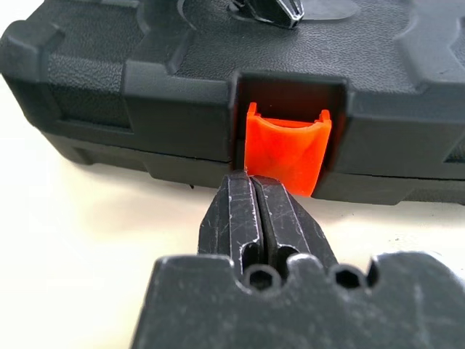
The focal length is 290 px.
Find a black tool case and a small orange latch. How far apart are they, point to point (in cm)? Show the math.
Black tool case: pixel (146, 85), depth ≈ 9.1 cm
Small orange latch: pixel (285, 149), depth ≈ 9.4 cm
Difference across the image ≈ 4.9 cm
Depth difference = 9.4 − 9.1 = 0.3 cm
Total distance = √(difference across the image² + depth difference²) = √(4.9² + 0.3²) = 4.9 cm
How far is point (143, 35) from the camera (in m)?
0.104
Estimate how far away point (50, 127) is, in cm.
11.4
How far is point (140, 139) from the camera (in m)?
0.107
